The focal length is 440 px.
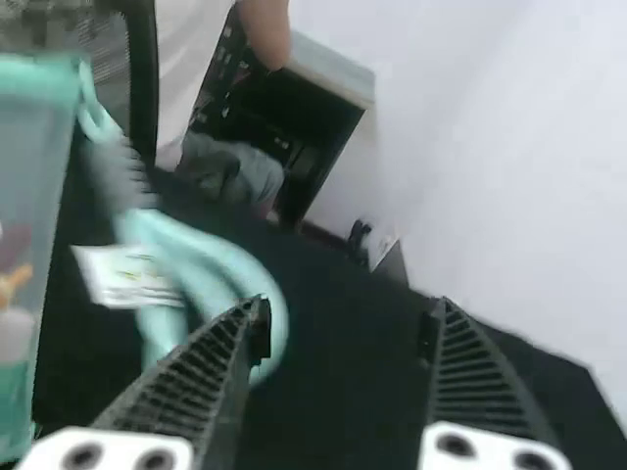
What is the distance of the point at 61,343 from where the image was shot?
28.7 centimetres

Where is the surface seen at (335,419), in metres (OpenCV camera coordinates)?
(0.011, 0.140, 0.337)

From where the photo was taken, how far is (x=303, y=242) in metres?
0.479

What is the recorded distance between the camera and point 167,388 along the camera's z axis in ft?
0.284

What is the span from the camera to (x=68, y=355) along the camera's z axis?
283mm

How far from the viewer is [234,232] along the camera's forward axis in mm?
444

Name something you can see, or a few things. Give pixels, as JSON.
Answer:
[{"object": "white tag", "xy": [128, 275]}]

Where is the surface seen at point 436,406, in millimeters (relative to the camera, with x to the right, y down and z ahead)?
(22, 33, 86)

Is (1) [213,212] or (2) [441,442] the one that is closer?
(2) [441,442]

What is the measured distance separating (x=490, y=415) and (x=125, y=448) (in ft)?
0.214

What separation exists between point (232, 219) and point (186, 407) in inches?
15.06

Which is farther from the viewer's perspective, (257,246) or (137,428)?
(257,246)

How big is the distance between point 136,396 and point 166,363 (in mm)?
10

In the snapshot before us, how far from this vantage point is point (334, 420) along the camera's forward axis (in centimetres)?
33.6

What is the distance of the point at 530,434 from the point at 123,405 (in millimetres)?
75

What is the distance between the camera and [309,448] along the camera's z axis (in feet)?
1.020

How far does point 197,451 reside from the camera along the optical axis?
0.249 ft
